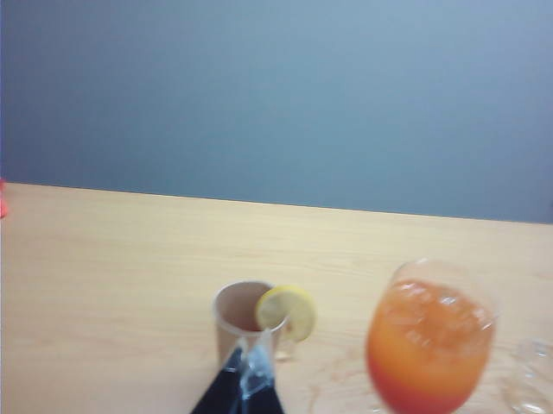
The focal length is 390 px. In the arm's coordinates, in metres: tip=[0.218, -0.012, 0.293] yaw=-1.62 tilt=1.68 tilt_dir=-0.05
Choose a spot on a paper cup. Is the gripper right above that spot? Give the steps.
Paper cup: at (238, 315)
Spot straight below the gripper: below the picture
Offset right in the picture ≈ -0.030 m
Offset up in the picture ≈ 0.261 m
Picture right, in the arm's axes = (cos(yaw), sin(yaw)) = (cos(-1.62), sin(-1.62)) = (-0.049, -0.999)
Picture up, in the arm's axes = (-sin(yaw), cos(yaw)) = (0.999, -0.049)
Move = offset right × picture right + offset up × picture up = -0.030 × (-0.049, -0.999) + 0.261 × (0.999, -0.049) = (0.262, 0.017) m
New position = tip + move = (0.218, -0.012) + (0.262, 0.017) = (0.480, 0.005) m
Distance to move = √(0.262² + 0.017²) = 0.263 m
Lined up (within 0.02 m)? 0.263 ≥ 0.02, so no
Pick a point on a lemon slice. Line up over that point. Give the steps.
Lemon slice: at (288, 310)
Spot straight below the gripper: below the picture
Offset right in the picture ≈ 0.021 m
Offset up in the picture ≈ 0.231 m
Picture right, in the arm's axes = (cos(yaw), sin(yaw)) = (cos(-1.62), sin(-1.62)) = (-0.049, -0.999)
Picture up, in the arm's axes = (-sin(yaw), cos(yaw)) = (0.999, -0.049)
Move = offset right × picture right + offset up × picture up = 0.021 × (-0.049, -0.999) + 0.231 × (0.999, -0.049) = (0.230, -0.032) m
New position = tip + move = (0.218, -0.012) + (0.230, -0.032) = (0.448, -0.044) m
Distance to move = √(0.230² + (-0.032)²) = 0.232 m
Lined up already (within 0.02 m)? 0.232 ≥ 0.02, so no
